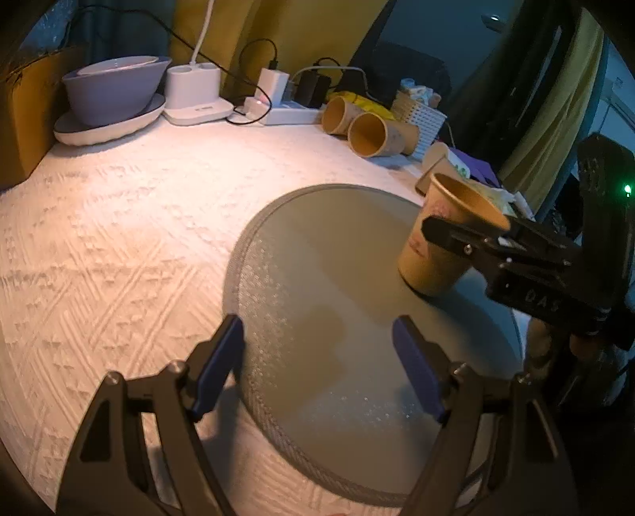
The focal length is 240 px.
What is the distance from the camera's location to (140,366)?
9.0 centimetres

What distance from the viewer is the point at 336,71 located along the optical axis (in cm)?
37.4

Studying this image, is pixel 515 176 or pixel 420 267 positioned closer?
pixel 420 267

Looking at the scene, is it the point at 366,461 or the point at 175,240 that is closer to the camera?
the point at 366,461

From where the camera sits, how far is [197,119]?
264 mm

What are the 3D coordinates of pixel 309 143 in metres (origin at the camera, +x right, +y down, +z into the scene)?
(-0.010, -0.166, 0.328)

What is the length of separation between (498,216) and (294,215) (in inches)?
6.81

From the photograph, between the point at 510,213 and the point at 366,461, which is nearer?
the point at 366,461

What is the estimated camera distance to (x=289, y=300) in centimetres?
14.8

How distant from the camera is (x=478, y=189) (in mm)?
336

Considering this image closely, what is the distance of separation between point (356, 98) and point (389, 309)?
418 millimetres

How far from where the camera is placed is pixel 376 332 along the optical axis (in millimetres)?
153

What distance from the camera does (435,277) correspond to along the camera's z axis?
169 millimetres

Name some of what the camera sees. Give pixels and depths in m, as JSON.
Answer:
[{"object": "white textured tablecloth", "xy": [118, 237], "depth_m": 0.128}, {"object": "round grey mat", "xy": [337, 278], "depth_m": 0.174}]

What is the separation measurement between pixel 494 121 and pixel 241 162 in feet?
3.68

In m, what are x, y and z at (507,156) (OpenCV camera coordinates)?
(0.874, -0.462, 0.785)

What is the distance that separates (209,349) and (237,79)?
41.3 cm

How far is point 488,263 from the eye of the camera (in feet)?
0.34
